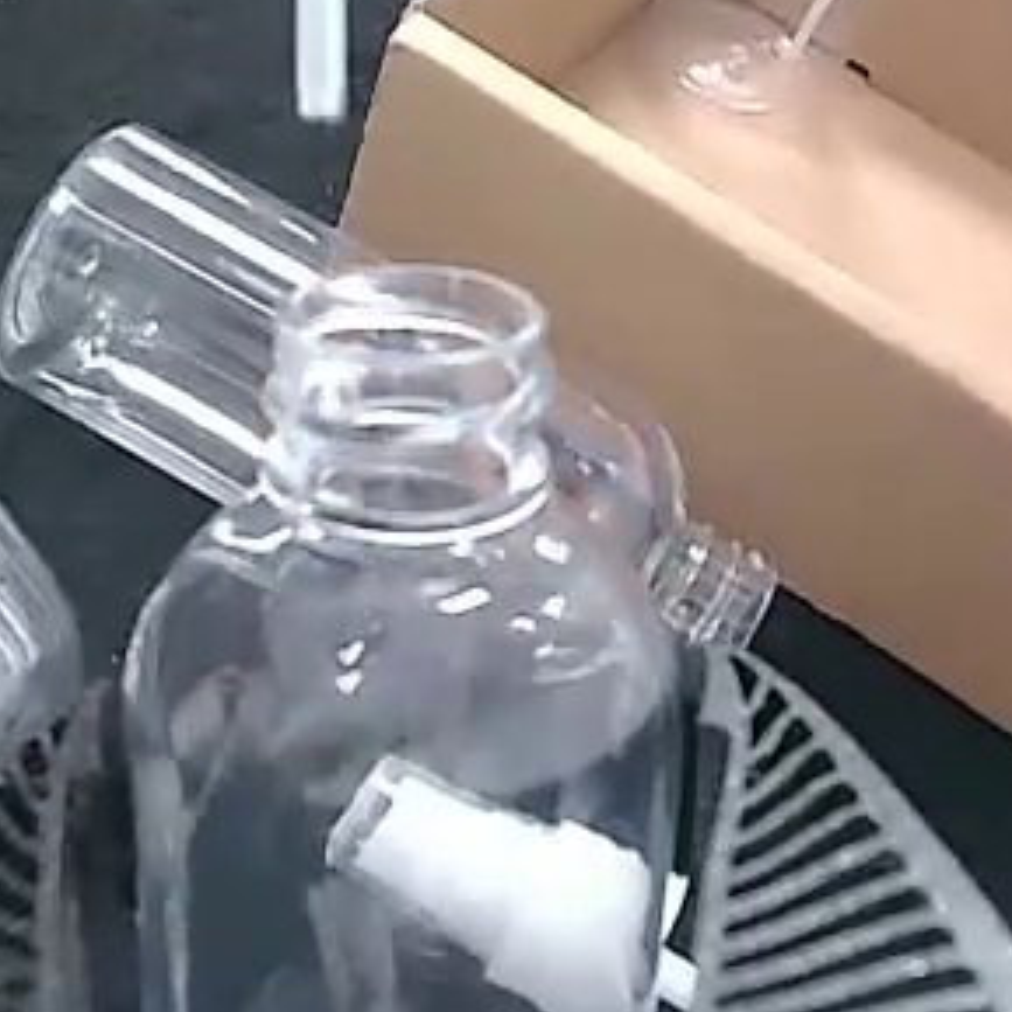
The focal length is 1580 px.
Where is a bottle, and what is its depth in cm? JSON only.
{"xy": [400, 698], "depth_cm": 11.1}
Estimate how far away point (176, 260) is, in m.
0.219
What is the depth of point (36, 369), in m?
0.233
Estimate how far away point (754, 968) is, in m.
0.092
